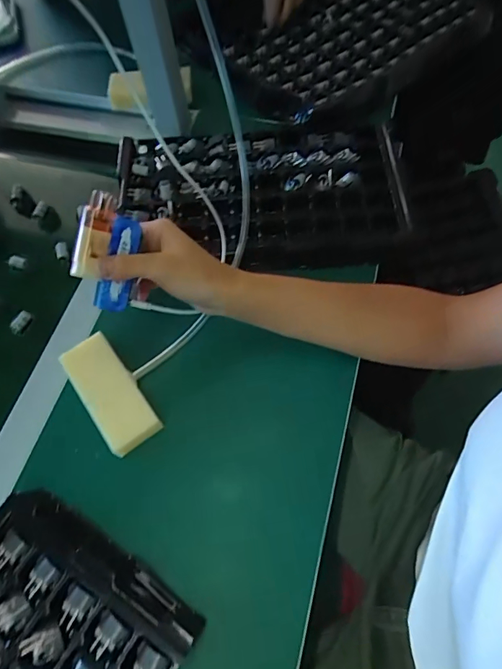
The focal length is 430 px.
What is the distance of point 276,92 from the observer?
0.602 metres

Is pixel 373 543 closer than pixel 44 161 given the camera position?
Yes

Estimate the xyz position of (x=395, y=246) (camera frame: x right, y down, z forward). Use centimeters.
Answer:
(16.8, -10.3, 50.1)

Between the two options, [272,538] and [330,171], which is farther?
[330,171]

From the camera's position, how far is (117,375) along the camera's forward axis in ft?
1.443

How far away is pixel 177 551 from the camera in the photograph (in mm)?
436

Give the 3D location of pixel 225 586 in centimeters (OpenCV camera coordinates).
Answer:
(-2.6, 25.3, 43.3)

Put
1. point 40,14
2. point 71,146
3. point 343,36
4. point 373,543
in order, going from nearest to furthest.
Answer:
point 373,543
point 343,36
point 71,146
point 40,14

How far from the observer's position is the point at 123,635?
34.3cm

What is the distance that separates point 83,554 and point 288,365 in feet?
0.850

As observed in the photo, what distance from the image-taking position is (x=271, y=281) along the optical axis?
405 mm

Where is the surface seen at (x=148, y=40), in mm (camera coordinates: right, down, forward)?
(-131, -374, 549)

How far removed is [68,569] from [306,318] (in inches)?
11.83

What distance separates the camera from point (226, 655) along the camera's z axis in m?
0.409

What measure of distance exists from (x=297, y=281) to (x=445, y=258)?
30.1cm

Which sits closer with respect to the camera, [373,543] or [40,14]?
[373,543]

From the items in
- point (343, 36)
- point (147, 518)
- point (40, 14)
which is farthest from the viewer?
point (40, 14)

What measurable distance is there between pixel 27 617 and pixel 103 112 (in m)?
0.667

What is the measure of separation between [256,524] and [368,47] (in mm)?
659

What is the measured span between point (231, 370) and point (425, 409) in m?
0.488

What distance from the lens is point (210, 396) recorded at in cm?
46.6

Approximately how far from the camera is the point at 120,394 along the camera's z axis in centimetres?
42.9

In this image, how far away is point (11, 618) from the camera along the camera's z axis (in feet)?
1.143
